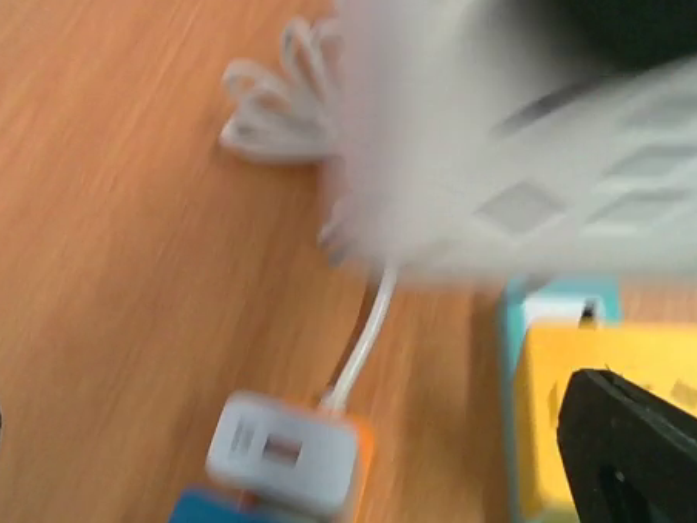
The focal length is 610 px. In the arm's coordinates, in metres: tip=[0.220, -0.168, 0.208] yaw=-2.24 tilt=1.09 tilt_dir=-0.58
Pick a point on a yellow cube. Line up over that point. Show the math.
Yellow cube: pixel (674, 361)
Spot straight below the gripper: (349, 521)
Error right in the picture ≈ 0.110 m
Error up in the picture ≈ 0.042 m
Picture right, in the arm's axes = (cos(yaw), sin(yaw)) = (cos(-2.24), sin(-2.24)) = (-0.620, -0.784)
Picture up, in the arm's axes = (-sin(yaw), cos(yaw)) = (0.784, -0.620)
Move = error right × picture right + error up × picture up = 0.110 × (-0.620, -0.784) + 0.042 × (0.784, -0.620) = (-0.035, -0.112) m
New position = tip + move = (0.220, -0.168) + (-0.035, -0.112) = (0.185, -0.280) m
Length of the move = √((-0.035)² + (-0.112)²) = 0.117 m
Already lined up (within 0.02 m)? 0.117 ≥ 0.02, so no
